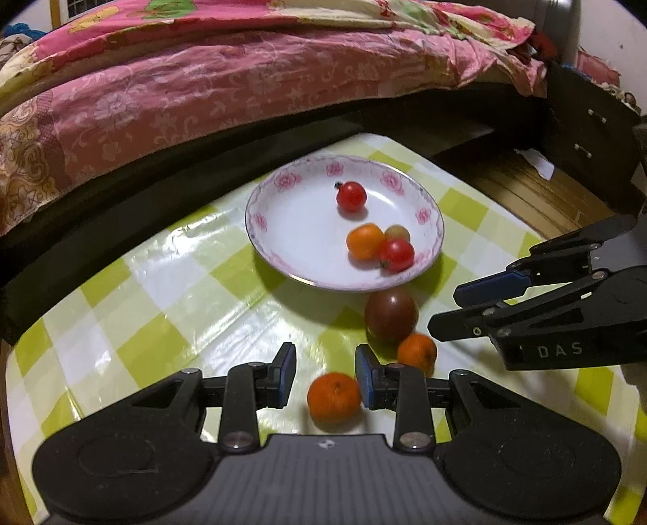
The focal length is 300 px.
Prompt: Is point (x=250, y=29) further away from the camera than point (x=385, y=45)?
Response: no

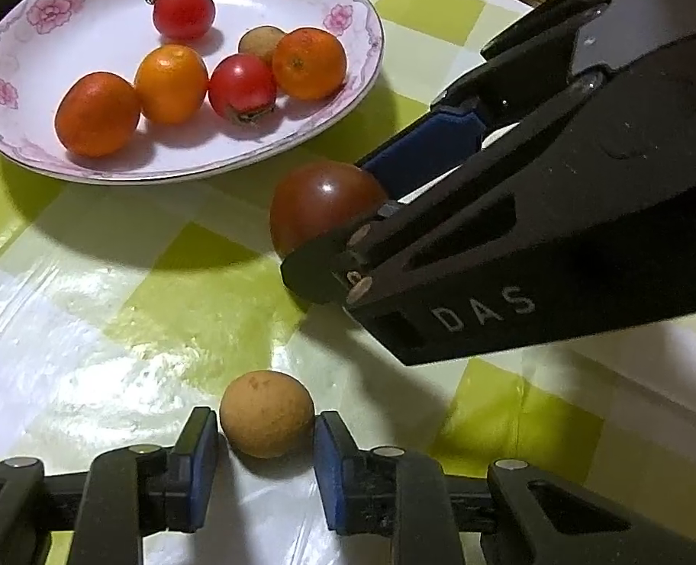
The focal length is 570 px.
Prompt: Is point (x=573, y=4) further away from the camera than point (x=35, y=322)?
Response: no

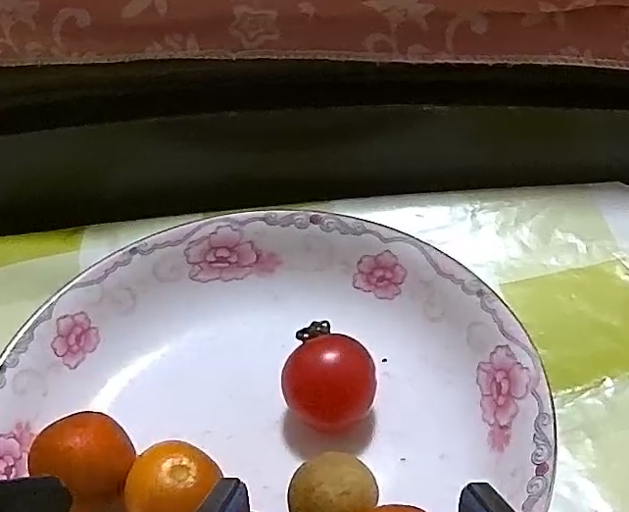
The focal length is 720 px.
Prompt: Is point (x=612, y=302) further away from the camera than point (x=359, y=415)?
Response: yes

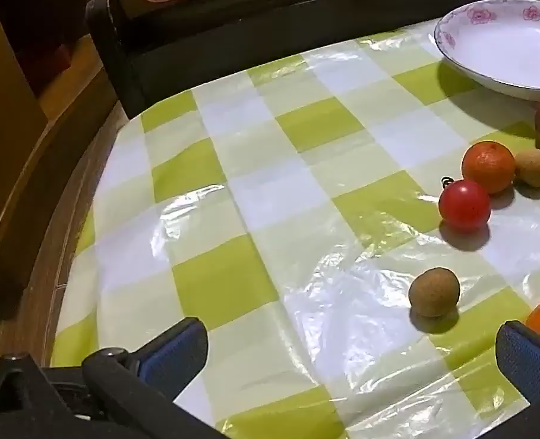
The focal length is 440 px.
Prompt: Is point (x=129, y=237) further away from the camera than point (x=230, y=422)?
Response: yes

